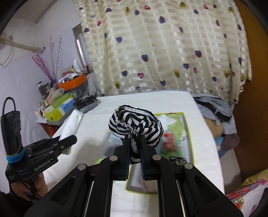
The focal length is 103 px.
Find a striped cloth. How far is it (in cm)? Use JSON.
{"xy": [135, 125], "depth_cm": 12.1}
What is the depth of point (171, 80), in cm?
72.9
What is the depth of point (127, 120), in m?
0.121
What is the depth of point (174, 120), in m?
0.319
